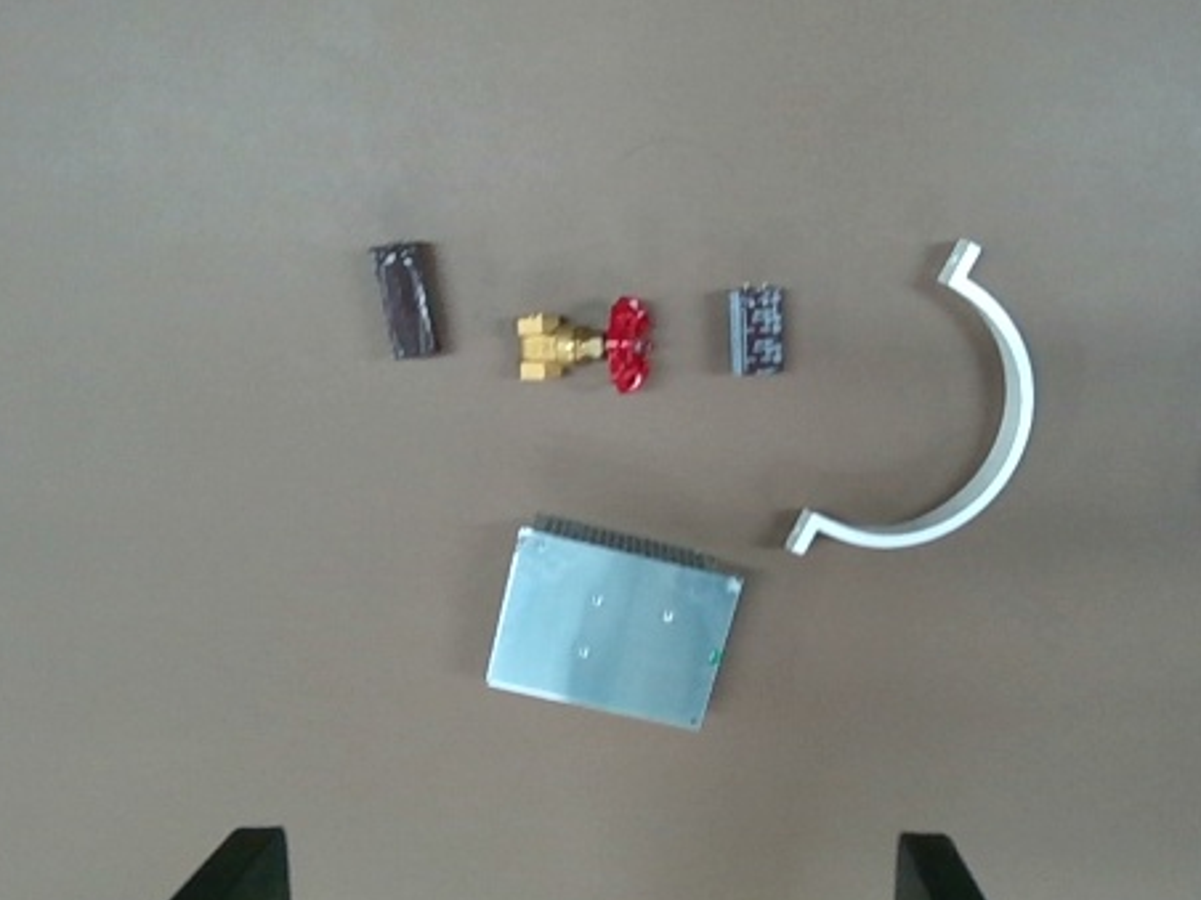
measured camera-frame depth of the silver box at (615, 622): 23.4 inches
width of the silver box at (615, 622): 5.1 inches
